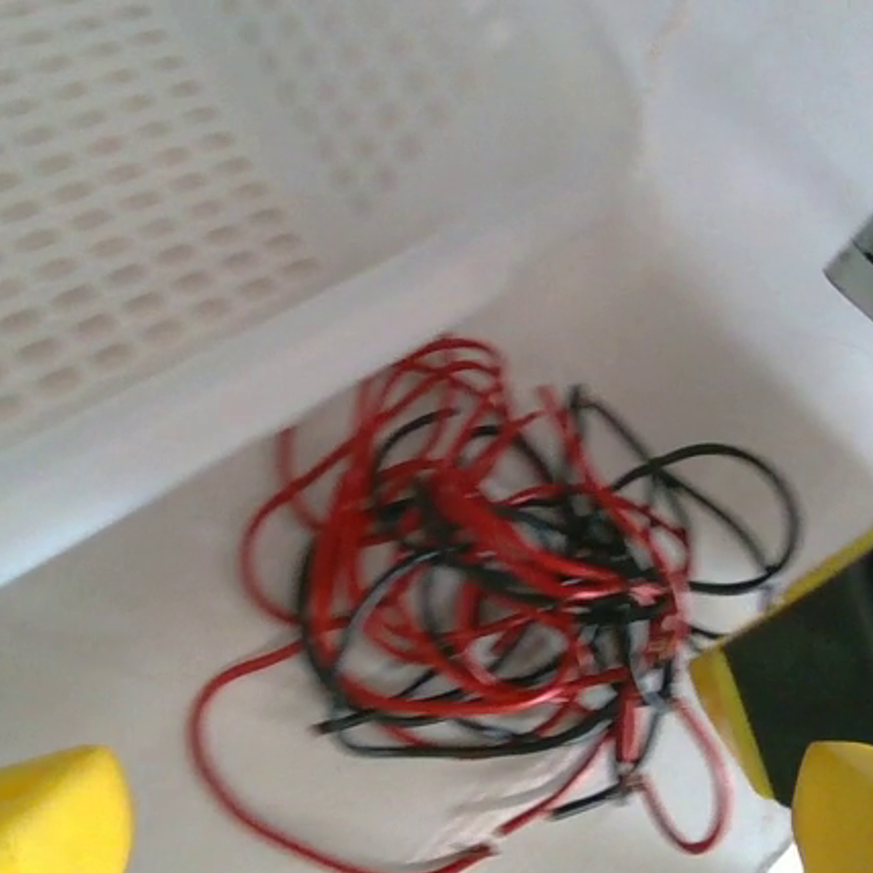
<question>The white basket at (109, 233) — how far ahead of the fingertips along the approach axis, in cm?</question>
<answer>16.9</answer>
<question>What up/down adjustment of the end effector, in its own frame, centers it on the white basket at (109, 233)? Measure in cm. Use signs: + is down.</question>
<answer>-3.9</answer>
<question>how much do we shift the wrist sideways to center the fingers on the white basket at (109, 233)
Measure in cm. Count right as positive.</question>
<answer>-10.0</answer>
